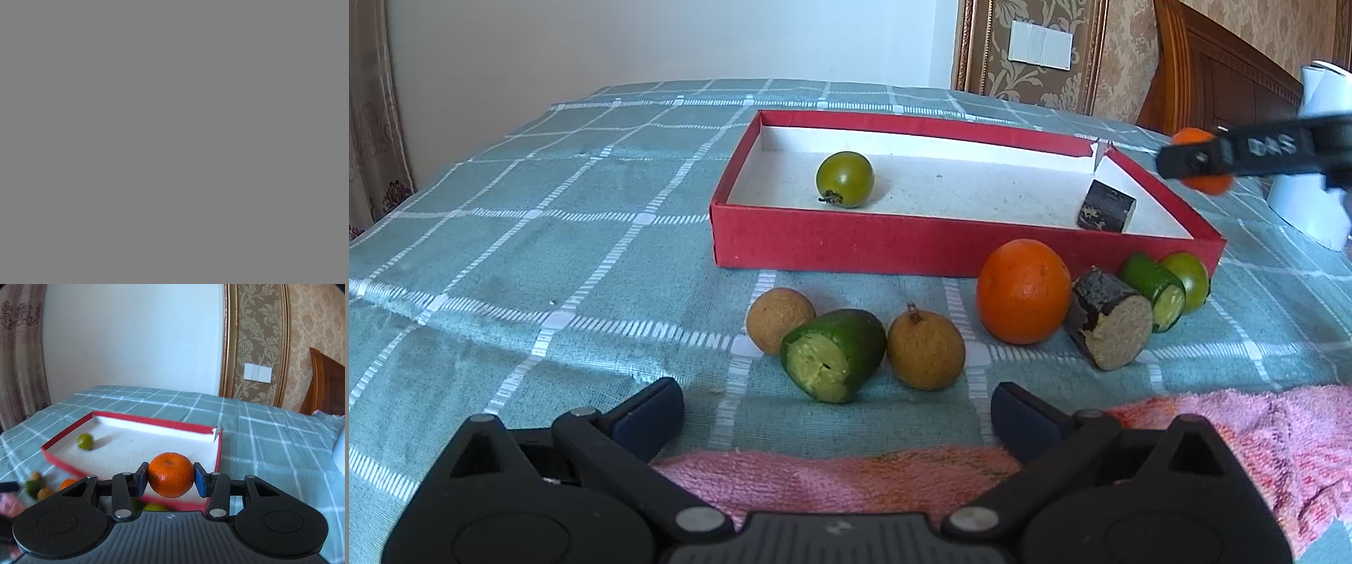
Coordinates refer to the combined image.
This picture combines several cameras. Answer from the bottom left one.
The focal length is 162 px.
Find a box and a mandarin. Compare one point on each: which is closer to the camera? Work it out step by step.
Box: pixel (218, 456), depth: about 24.9 cm
Mandarin: pixel (171, 474), depth: about 11.5 cm
Depths: 11.5 < 24.9
Closer: mandarin
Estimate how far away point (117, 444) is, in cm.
31.5
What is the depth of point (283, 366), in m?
0.699
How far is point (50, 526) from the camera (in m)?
0.038
